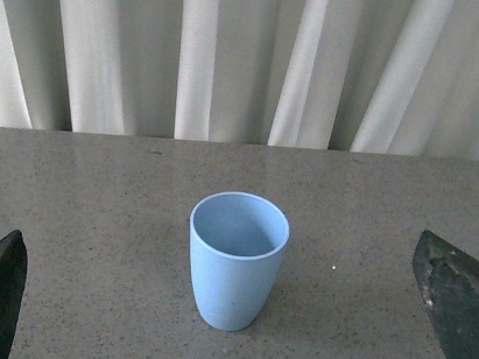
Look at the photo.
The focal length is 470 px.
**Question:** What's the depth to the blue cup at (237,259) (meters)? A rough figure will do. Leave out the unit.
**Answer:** 0.33

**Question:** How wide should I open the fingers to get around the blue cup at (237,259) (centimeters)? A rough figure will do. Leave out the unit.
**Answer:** 7

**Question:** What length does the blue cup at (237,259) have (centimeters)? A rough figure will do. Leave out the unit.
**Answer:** 12

